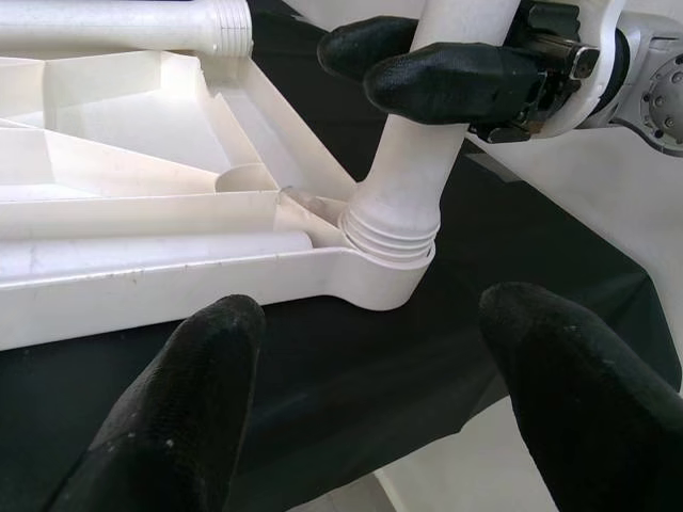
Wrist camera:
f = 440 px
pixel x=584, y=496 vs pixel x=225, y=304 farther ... pixel x=225, y=304
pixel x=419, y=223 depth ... 22 cm
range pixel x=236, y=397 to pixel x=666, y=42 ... 24 cm
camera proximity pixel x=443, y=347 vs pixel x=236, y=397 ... pixel x=236, y=397
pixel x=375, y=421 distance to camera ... 22 cm
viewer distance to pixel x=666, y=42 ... 20 cm
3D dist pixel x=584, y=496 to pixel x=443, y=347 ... 18 cm
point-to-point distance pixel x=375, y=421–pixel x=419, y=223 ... 10 cm
